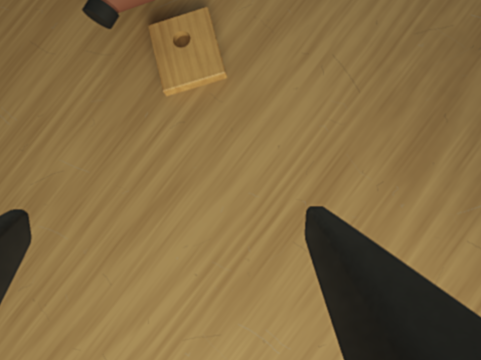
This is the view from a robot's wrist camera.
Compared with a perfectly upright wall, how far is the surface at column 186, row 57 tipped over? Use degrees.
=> Approx. 90 degrees.
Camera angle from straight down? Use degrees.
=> Approx. 11 degrees.
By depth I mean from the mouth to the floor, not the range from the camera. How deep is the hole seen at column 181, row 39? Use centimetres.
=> Approx. 0.9 cm.
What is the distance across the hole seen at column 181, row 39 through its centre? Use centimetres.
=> Approx. 1.6 cm.
